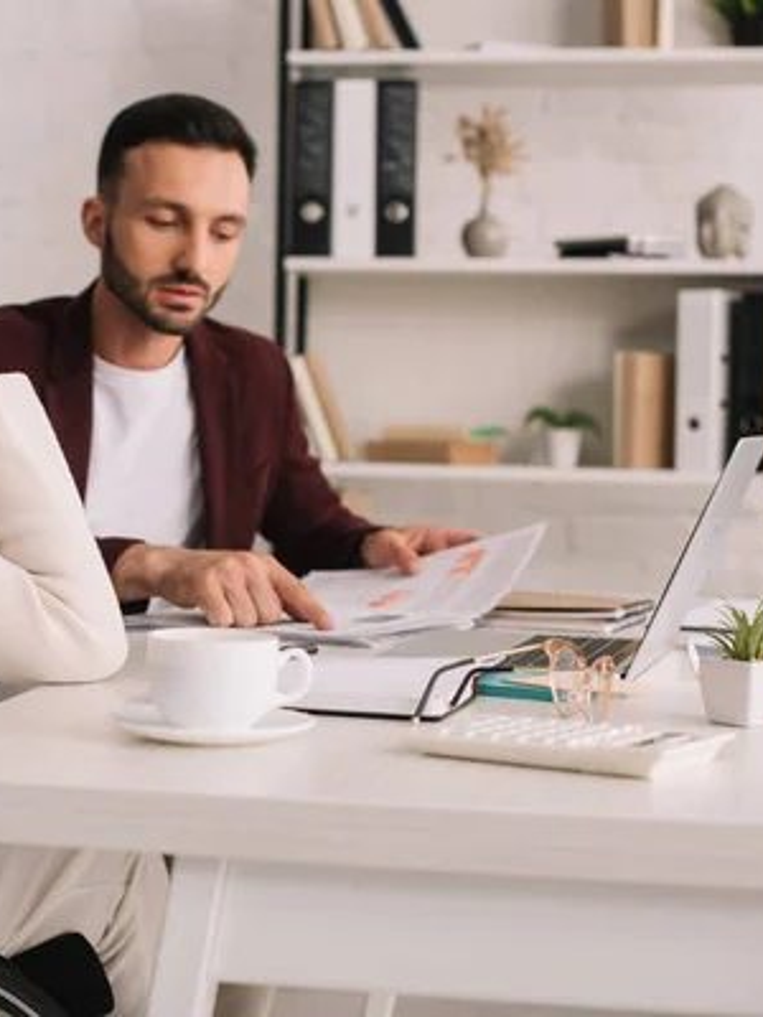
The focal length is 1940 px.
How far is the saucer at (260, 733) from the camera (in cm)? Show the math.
Opposite edges: (115, 720), (310, 729)
Physical size: about 11.9 cm
Size in pixels = sqrt((310 - 115)^2 + (729 - 720)^2) = 195 px
Distance from the camera = focal length * physical size / size in pixels = 1940 * 11.9 / 195 = 118.4 cm
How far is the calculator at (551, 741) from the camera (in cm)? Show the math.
Opposite edges: (413, 731), (712, 757)
Physical size: about 17.5 cm
Size in pixels = sqrt((712 - 413)^2 + (757 - 731)^2) = 300 px
Distance from the camera = focal length * physical size / size in pixels = 1940 * 17.5 / 300 = 113.2 cm
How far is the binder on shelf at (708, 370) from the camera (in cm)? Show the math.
Opposite edges: (706, 288), (698, 473)
Physical size: about 33.0 cm
Size in pixels = sqrt((706 - 698)^2 + (473 - 288)^2) = 185 px
Distance from the camera = focal length * physical size / size in pixels = 1940 * 33.0 / 185 = 346.1 cm
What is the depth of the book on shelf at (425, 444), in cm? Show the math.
Opposite edges: (365, 442), (500, 446)
Physical size: about 24.9 cm
Size in pixels = sqrt((500 - 365)^2 + (446 - 442)^2) = 135 px
Distance from the camera = focal length * physical size / size in pixels = 1940 * 24.9 / 135 = 357.8 cm
